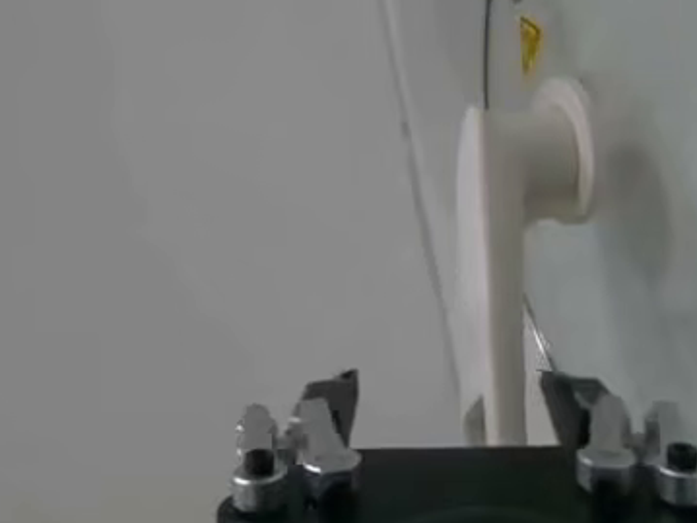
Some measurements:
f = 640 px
Check: the surface at [2, 88] nearer than 70 cm to camera? yes
Check: the surface at [78, 22] nearer than 30 cm to camera? no
Check: the surface at [134, 284] nearer than 40 cm to camera? no
Check: the surface at [445, 20] nearer than 80 cm to camera? yes
Check: the surface at [98, 278] nearer than 20 cm to camera? no
Check: the surface at [356, 286] nearer than 40 cm to camera? no
Give an estimate of the distance between the surface at [134, 284] and the surface at [358, 356]. Answer in centimeters. 20
